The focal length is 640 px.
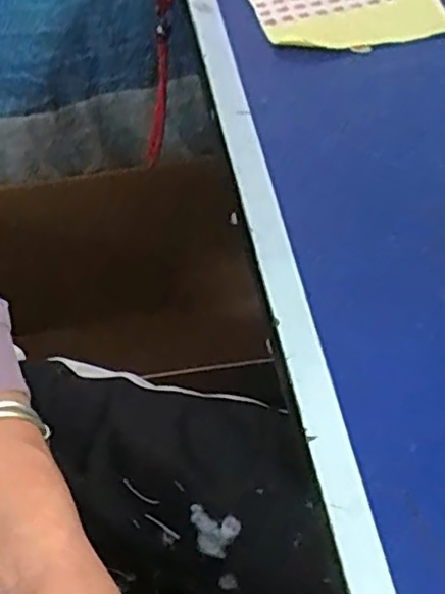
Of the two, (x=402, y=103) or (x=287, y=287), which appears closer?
(x=287, y=287)

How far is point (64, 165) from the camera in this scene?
73.2 cm

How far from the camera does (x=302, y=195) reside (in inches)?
21.08

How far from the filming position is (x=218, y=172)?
778 millimetres

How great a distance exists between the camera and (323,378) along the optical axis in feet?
1.059

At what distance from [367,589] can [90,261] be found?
0.793m

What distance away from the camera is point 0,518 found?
269 millimetres

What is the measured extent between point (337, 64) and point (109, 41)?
263 millimetres

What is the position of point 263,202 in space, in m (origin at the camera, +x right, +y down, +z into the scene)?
(0.020, -0.048, 0.384)

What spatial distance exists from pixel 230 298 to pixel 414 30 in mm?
506

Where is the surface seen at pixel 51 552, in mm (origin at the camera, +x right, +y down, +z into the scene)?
(-74, 111, 256)

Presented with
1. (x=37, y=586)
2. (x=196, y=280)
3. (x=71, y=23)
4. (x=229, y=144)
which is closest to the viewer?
(x=37, y=586)

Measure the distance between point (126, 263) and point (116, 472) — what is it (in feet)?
2.048

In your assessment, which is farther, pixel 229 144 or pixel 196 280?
pixel 196 280

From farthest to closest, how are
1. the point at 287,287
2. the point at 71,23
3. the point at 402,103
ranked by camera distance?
the point at 71,23, the point at 402,103, the point at 287,287

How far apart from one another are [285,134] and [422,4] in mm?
110

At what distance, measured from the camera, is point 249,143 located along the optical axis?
41.3 cm

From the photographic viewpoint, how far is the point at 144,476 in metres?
0.376

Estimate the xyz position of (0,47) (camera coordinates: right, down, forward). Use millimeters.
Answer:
(-206, -220, 617)

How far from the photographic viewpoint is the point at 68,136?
0.707 meters

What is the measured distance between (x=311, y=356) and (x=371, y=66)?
225 mm

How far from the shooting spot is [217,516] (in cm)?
36.1

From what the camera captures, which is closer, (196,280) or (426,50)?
(426,50)
